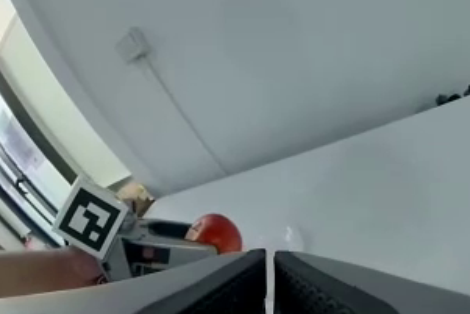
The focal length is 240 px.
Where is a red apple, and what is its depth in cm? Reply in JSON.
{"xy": [219, 233], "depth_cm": 28.1}
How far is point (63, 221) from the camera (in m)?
0.19
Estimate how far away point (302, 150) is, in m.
0.75
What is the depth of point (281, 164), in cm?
62.9
